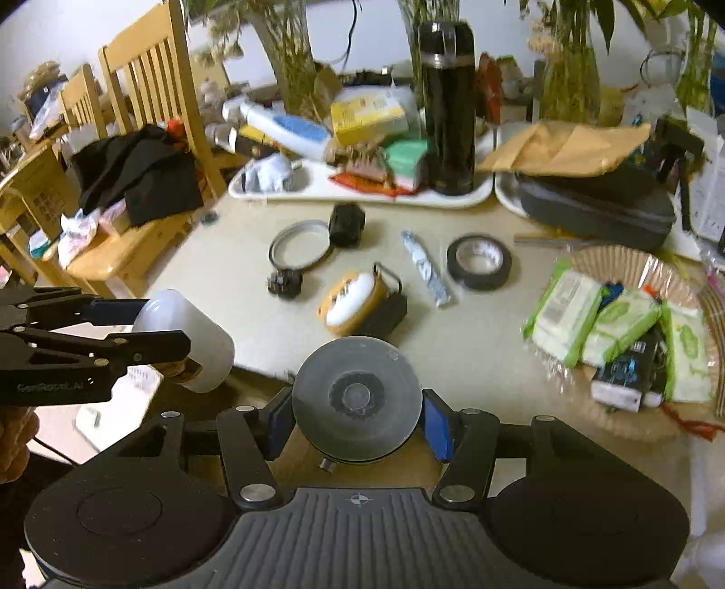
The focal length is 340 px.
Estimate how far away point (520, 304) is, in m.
0.318
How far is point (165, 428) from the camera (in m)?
0.077
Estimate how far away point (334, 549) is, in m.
0.043
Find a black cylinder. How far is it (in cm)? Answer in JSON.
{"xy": [444, 44], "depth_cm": 25.6}
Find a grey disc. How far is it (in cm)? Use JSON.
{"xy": [356, 393], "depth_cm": 13.3}
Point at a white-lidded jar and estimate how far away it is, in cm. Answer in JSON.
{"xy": [167, 311], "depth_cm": 18.9}
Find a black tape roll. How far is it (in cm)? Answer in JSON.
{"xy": [476, 244], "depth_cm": 35.9}
